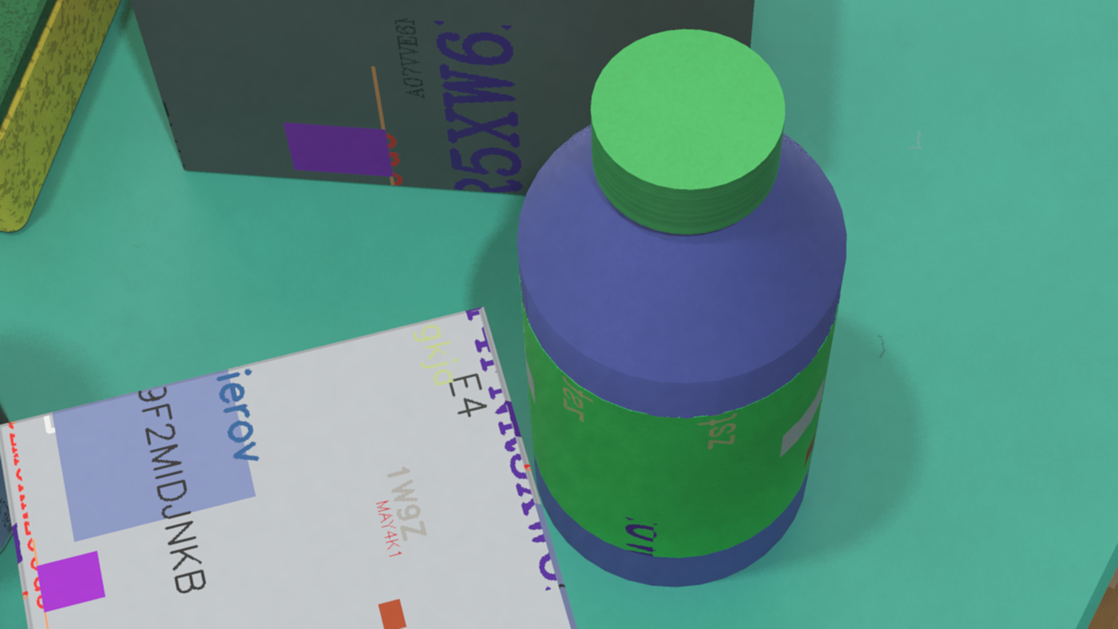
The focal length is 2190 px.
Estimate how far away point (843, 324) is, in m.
0.46
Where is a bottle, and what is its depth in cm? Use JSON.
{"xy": [678, 314], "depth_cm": 35.2}
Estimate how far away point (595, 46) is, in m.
0.43
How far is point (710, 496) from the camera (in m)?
0.40
